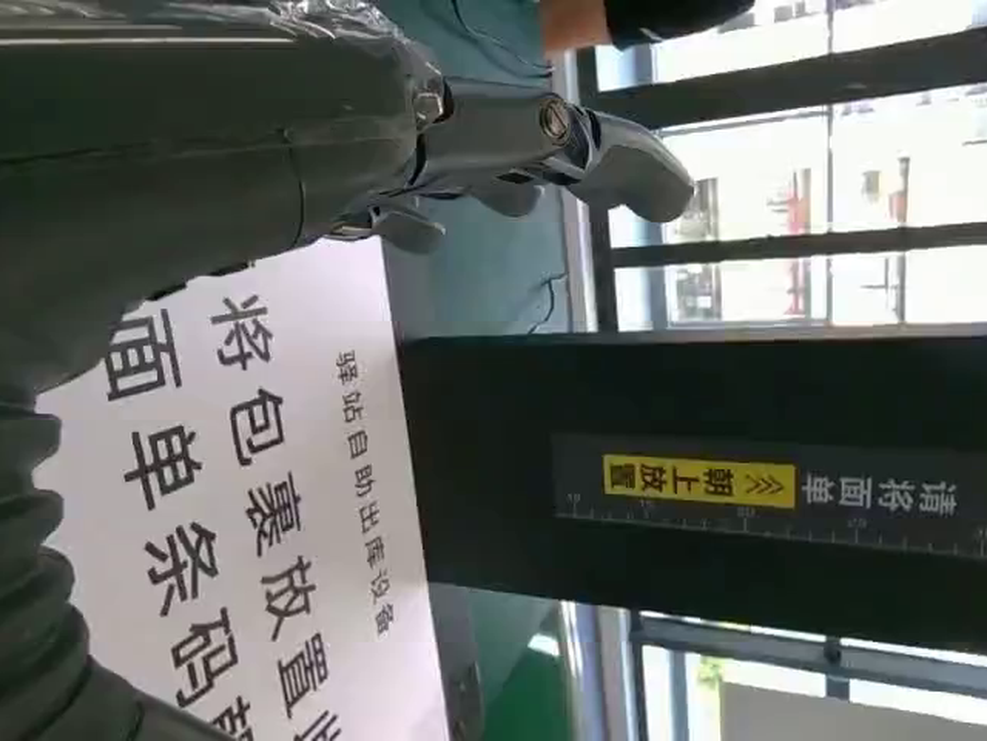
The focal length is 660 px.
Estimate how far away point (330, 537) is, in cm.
28.3
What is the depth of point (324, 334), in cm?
27.6
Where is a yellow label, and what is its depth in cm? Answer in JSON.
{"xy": [680, 479], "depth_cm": 28.1}
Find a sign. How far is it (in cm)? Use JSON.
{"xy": [876, 497], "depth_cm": 25.0}
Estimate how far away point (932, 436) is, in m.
0.238
